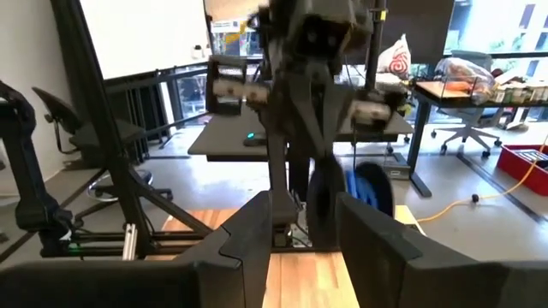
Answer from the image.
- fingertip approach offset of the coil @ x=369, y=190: 7.1 cm
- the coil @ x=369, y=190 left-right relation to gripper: right
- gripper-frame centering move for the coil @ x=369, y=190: right 5.1 cm, then down 3.2 cm
